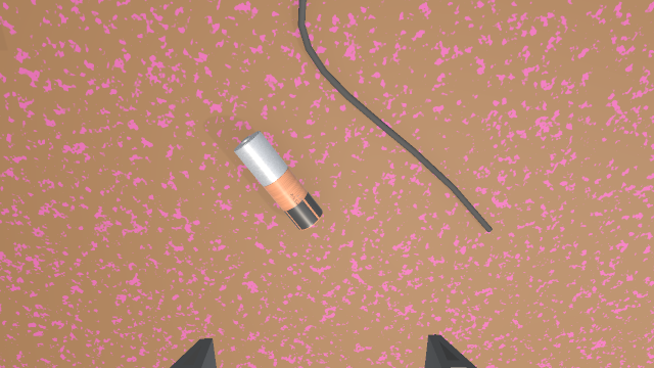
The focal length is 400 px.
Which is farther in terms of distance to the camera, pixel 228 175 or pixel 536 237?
pixel 536 237

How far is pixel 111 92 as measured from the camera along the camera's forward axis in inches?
9.95

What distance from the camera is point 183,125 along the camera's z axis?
10.32 inches

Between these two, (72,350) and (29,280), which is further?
(72,350)

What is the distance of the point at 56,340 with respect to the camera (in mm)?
325

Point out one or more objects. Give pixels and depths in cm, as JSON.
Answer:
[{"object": "battery", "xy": [279, 180], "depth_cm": 25.7}]

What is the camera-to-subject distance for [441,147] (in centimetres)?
27.4

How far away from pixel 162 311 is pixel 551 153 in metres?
0.311

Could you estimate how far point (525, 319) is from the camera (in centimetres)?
33.3

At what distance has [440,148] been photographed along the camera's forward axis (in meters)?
0.274

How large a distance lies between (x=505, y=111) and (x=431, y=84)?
0.177ft

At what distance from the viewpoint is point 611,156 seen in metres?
0.280

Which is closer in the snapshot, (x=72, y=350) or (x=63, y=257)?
(x=63, y=257)

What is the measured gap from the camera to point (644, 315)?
33.5 centimetres

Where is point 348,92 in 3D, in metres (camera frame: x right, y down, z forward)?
(0.014, -0.058, 0.255)

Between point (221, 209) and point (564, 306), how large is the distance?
0.284 metres

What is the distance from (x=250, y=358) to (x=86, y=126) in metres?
0.220

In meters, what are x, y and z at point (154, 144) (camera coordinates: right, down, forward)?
(-0.114, -0.026, 0.266)
